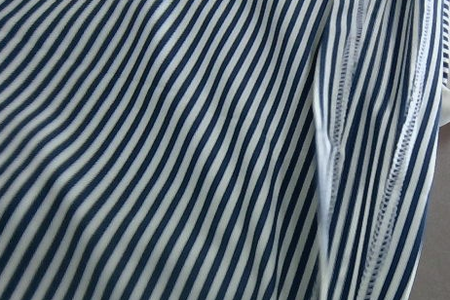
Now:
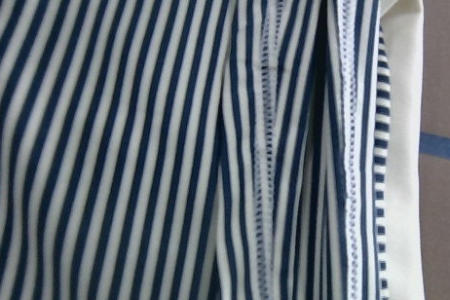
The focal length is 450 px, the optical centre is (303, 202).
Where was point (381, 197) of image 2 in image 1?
[447, 8]
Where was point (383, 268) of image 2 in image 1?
[446, 41]
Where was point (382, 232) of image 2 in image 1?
[446, 23]
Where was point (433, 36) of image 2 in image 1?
out of view
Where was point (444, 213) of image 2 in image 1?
out of view
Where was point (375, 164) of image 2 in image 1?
out of view
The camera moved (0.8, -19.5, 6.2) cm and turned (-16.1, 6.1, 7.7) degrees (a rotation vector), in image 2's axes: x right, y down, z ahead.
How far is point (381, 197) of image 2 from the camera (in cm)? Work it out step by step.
Same point in image 1: (447, 8)
Lens distortion: small
Corrected for the turn = (447, 8) rotated by (16.1, -6.1, -7.7) degrees = (377, -178)
Disparity in y = -178 - 197 = -375 px
Pixels from centre = -178 - 202 = -380 px
Depth = (focal length · move down - pixels from centre · move ahead) / disparity = (450 · (-19.5) - (-380) · 6.2) / (-375) = (-8775 - (-2356)) / (-375) = -6419 / (-375) = 17.1 cm
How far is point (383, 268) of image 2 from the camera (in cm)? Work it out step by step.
Same point in image 1: (446, 41)
Lens distortion: small
Corrected for the turn = (446, 41) rotated by (16.1, -6.1, -7.7) degrees = (379, -133)
Disparity in y = -133 - 268 = -401 px
Pixels from centre = -133 - 202 = -335 px
Depth = (focal length · move down - pixels from centre · move ahead) / disparity = (450 · (-19.5) - (-335) · 6.2) / (-401) = (-8775 - (-2077)) / (-401) = -6698 / (-401) = 16.7 cm
